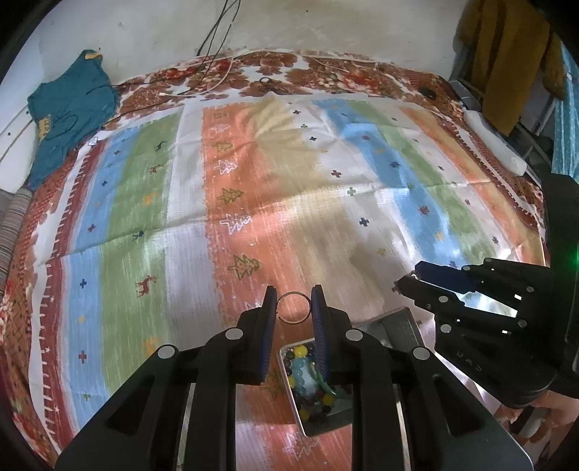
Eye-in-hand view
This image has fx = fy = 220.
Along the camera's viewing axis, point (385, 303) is 270 millimeters out.
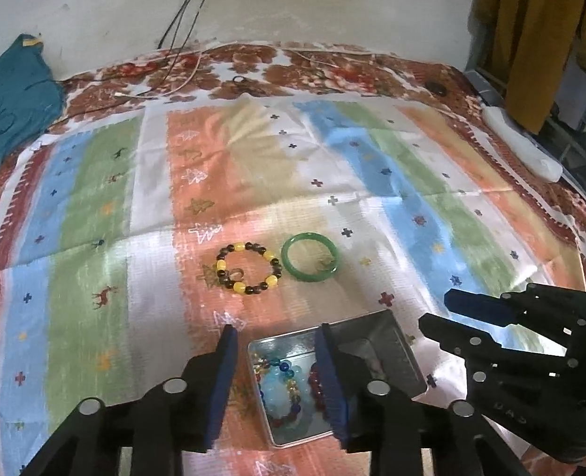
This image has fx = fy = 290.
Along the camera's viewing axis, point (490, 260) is 420 millimeters out.
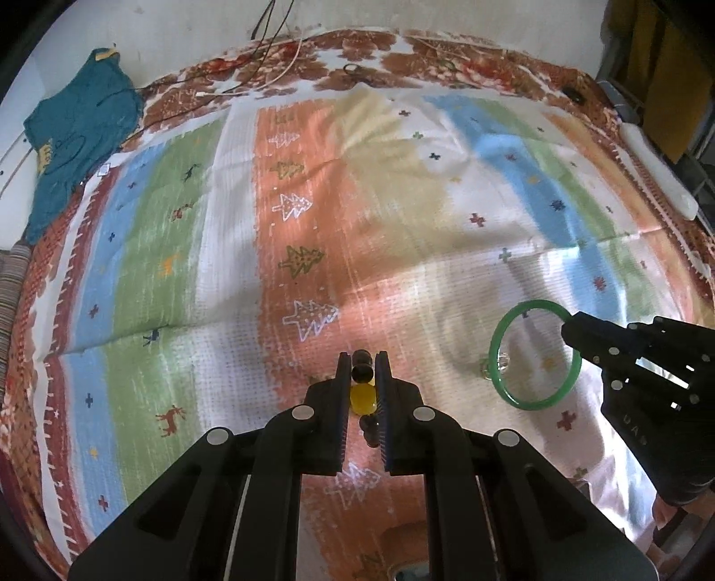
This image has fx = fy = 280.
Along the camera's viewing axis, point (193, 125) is 369 millimeters out.
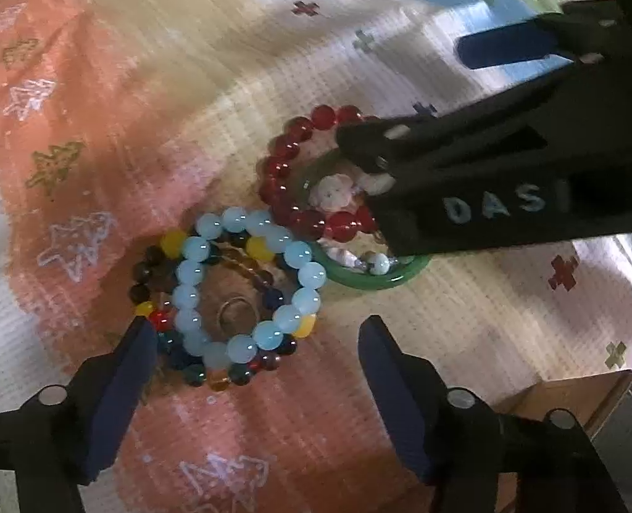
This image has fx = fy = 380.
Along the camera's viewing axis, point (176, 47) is 200 millimeters out.
